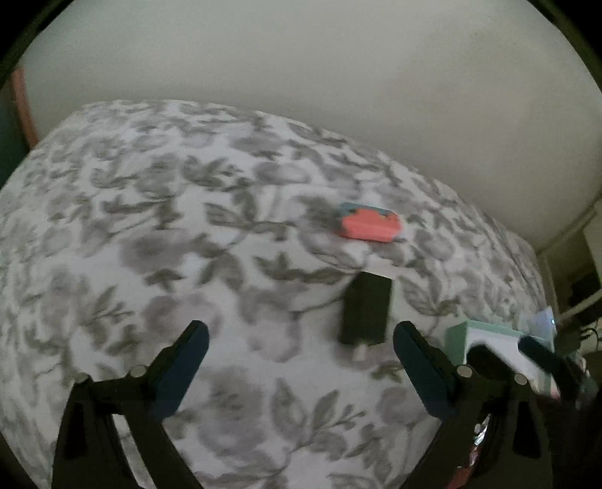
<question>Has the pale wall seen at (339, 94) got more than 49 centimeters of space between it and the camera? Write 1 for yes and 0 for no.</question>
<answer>0</answer>
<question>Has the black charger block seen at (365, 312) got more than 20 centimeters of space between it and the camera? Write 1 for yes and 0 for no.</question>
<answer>0</answer>
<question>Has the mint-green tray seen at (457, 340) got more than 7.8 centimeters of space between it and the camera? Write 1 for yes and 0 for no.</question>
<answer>1</answer>
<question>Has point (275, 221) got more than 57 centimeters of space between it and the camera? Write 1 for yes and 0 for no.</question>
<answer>0</answer>
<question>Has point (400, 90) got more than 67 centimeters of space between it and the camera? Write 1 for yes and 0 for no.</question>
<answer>0</answer>
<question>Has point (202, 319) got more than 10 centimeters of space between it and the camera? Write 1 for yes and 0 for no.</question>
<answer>1</answer>
